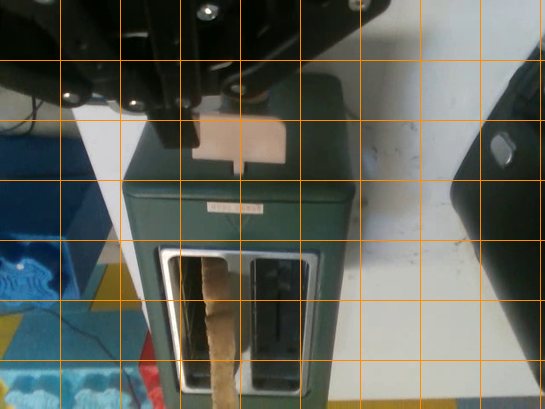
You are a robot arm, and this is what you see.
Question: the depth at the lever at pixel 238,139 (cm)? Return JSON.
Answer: {"value_cm": 27.0}

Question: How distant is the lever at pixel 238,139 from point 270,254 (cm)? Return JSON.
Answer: {"value_cm": 7.0}

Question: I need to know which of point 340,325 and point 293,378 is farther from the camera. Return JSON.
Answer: {"value": "point 340,325"}

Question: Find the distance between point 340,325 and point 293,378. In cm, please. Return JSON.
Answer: {"value_cm": 19.5}

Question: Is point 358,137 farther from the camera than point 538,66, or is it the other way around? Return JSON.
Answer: {"value": "point 358,137"}

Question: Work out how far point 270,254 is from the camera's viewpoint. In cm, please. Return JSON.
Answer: {"value_cm": 29.6}

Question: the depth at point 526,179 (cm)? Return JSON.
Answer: {"value_cm": 35.0}

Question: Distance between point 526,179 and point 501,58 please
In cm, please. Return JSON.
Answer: {"value_cm": 9.5}

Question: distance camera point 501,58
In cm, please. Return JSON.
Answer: {"value_cm": 38.0}

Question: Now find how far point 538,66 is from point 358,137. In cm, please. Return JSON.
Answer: {"value_cm": 13.7}

